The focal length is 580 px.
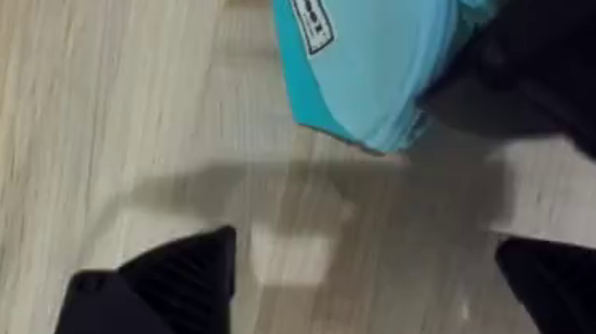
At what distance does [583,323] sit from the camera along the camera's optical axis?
0.17m

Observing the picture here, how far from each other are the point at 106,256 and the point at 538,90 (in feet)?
0.66

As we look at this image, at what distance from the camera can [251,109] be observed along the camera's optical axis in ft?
0.90

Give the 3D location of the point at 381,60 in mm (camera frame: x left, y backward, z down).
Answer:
(-27, -200, -35)

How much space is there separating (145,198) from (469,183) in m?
0.15

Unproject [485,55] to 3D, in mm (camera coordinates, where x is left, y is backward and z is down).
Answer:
(-50, -168, -30)

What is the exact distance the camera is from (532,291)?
190mm

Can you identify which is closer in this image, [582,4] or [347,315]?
[582,4]

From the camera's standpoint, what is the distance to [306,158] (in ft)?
0.89

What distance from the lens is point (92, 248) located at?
0.896 feet

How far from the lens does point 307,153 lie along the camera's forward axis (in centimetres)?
27.2

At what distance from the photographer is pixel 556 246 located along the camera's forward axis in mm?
193

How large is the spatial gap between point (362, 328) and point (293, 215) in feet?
0.20

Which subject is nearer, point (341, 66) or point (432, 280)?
point (341, 66)

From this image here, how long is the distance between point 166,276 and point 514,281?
4.48 inches

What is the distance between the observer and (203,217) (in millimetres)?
272

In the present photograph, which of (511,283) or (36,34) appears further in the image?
(36,34)
